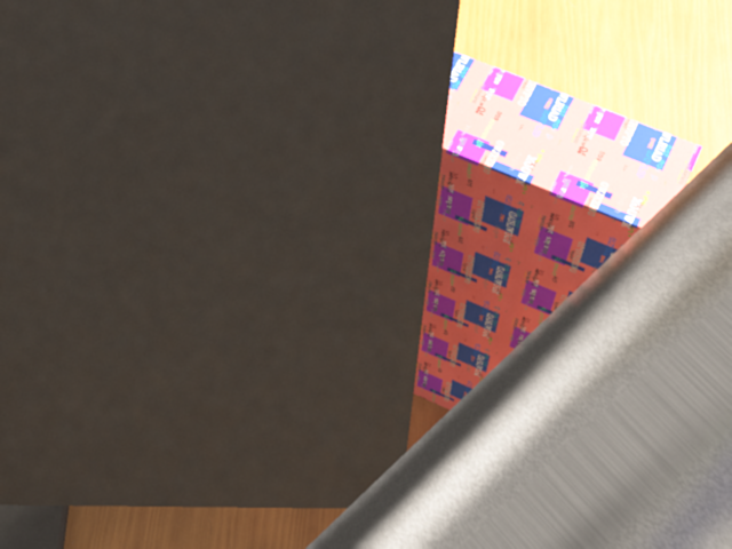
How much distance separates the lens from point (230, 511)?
2.444 ft

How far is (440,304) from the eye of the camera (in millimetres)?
672

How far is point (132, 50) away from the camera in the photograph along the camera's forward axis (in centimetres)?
31.6

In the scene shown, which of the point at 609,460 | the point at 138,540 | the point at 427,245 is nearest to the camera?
the point at 609,460

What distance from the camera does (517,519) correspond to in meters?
0.221

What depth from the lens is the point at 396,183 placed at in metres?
0.368

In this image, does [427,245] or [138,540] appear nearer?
[427,245]

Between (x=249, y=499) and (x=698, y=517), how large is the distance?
41.9cm

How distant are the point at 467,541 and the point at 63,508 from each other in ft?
1.828

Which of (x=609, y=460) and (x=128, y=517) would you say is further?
(x=128, y=517)

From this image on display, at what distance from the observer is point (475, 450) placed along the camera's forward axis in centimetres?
23.2

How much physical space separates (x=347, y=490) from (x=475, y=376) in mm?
152

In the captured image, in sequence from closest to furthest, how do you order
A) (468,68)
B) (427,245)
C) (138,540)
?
(427,245), (468,68), (138,540)

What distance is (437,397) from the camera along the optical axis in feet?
2.536

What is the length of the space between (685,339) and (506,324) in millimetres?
437

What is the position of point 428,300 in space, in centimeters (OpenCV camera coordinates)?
(3.4, 1.4, 67.5)

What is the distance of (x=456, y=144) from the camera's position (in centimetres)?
55.5

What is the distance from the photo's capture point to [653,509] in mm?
215

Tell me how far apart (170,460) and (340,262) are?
19.9 centimetres

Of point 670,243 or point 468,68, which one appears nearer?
point 670,243

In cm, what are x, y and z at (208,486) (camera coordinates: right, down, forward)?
(-7.7, 10.3, 59.7)

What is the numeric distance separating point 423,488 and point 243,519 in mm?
527

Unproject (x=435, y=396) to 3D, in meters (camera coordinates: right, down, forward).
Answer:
(0.044, 0.077, 0.773)
